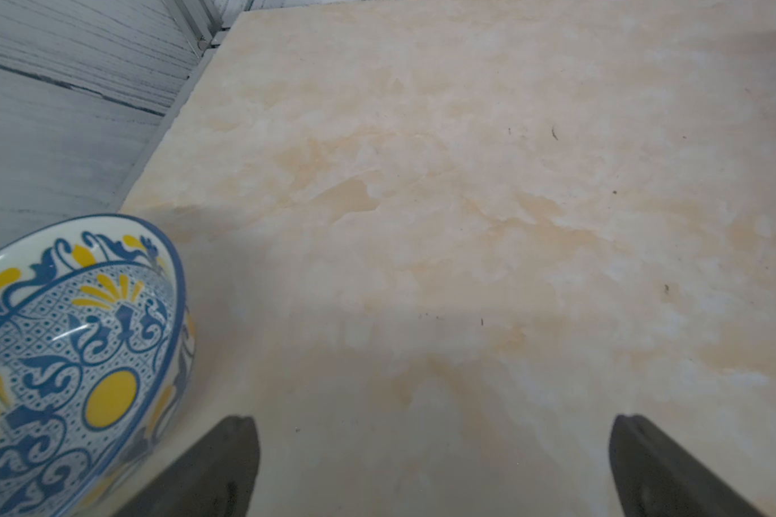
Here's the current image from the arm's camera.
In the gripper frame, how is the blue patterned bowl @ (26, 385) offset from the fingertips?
171 mm left, 51 mm down, 52 mm forward

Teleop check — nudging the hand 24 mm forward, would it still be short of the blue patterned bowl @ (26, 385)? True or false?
True

